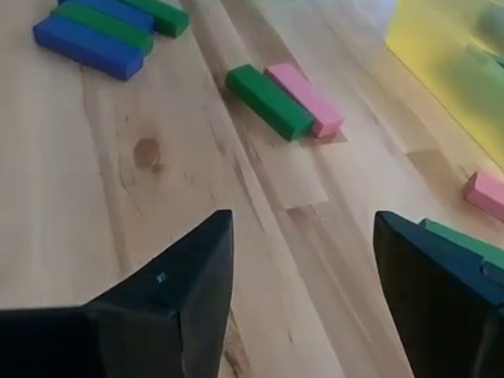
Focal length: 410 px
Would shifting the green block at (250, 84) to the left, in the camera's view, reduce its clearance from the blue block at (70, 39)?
yes
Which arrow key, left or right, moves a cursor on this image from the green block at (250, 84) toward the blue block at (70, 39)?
left
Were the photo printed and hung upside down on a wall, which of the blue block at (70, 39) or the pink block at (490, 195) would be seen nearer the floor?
the blue block
